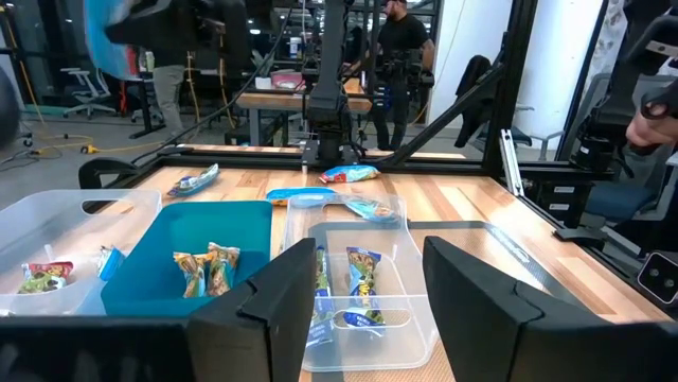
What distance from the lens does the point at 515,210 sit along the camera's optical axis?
60.7 cm

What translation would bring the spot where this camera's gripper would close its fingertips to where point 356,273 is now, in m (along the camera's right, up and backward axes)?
(0.006, -0.066, -0.264)

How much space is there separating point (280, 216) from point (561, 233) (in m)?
0.432

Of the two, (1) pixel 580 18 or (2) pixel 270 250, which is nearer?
(2) pixel 270 250

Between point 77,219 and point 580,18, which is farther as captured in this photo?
point 580,18

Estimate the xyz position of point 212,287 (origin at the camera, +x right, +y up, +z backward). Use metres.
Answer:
(-0.132, -0.094, -0.348)

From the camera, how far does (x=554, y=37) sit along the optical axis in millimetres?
2944

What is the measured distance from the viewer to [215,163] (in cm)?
76.6

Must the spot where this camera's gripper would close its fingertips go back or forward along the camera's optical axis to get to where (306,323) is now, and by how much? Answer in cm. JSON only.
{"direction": "back", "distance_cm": 2.1}

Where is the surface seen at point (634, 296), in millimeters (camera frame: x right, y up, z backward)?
(336, -117, -390)

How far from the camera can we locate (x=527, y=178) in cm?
78.4

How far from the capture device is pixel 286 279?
75 mm

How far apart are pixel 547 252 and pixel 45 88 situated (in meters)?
5.218

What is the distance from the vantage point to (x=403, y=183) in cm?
71.0

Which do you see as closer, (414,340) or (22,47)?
(414,340)

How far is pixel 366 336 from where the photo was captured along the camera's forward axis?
0.271 metres

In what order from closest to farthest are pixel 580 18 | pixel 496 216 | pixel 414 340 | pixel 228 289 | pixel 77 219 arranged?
1. pixel 414 340
2. pixel 228 289
3. pixel 77 219
4. pixel 496 216
5. pixel 580 18

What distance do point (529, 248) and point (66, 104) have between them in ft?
16.660

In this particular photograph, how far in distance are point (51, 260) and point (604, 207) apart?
217.8 centimetres

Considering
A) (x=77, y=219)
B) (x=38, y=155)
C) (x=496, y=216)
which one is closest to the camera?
(x=77, y=219)

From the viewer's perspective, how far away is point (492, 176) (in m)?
0.773

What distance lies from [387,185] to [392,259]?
26.9 centimetres

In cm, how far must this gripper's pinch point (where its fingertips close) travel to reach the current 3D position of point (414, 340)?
19.9

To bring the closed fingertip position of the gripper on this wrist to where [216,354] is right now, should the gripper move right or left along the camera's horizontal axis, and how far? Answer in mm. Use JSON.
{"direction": "left", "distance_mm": 25}

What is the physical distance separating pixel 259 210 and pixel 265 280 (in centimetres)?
36.4

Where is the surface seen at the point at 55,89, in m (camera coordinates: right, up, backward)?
(-3.320, 1.217, -3.935)

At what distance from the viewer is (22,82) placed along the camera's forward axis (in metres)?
3.786
